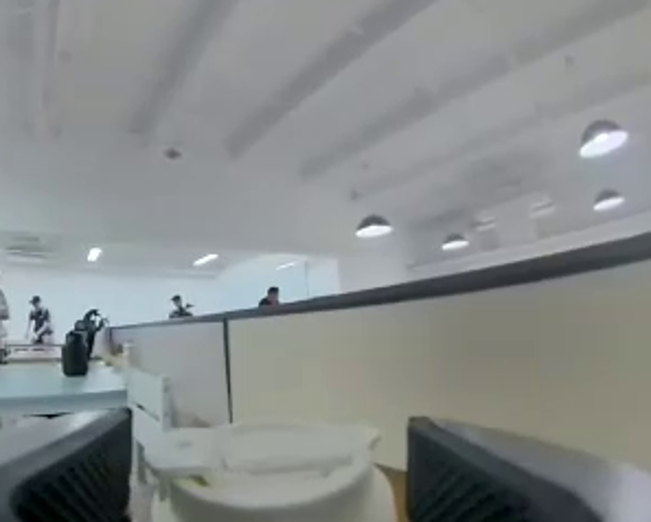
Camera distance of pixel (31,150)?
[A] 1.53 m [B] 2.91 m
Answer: [B]
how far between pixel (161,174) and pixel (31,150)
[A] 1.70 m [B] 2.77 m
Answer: [A]
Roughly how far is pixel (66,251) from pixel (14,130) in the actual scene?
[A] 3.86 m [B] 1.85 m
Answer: [B]
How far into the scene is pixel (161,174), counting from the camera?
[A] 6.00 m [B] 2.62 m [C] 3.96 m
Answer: [C]
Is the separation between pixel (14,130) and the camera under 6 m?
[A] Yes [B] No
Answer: [A]
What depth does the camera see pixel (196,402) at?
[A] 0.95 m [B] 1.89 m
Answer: [A]
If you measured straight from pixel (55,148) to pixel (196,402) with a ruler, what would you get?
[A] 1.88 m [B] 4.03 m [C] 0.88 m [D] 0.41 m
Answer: [B]
